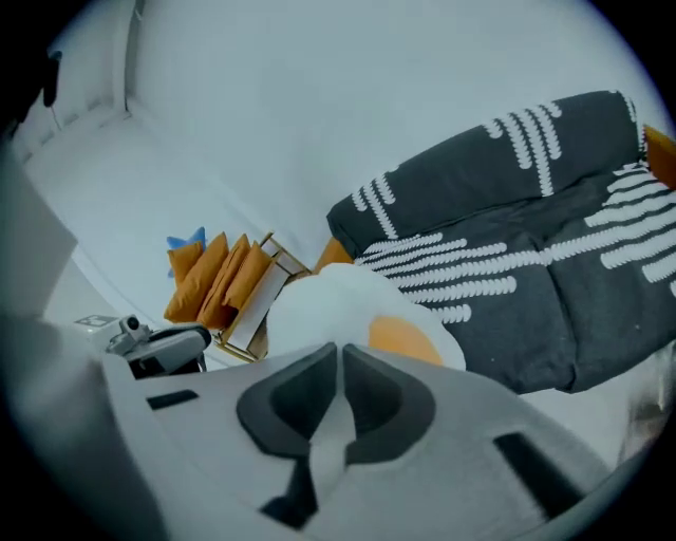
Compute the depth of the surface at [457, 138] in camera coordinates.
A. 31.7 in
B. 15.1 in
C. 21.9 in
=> B
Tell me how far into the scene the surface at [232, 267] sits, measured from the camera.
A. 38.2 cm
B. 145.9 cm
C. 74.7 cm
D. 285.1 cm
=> C
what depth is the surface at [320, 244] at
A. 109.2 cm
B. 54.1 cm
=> A
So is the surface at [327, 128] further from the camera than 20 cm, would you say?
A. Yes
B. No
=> A
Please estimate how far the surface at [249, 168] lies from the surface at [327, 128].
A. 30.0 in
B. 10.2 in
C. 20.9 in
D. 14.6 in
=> C
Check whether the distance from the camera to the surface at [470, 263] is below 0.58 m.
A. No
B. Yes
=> B
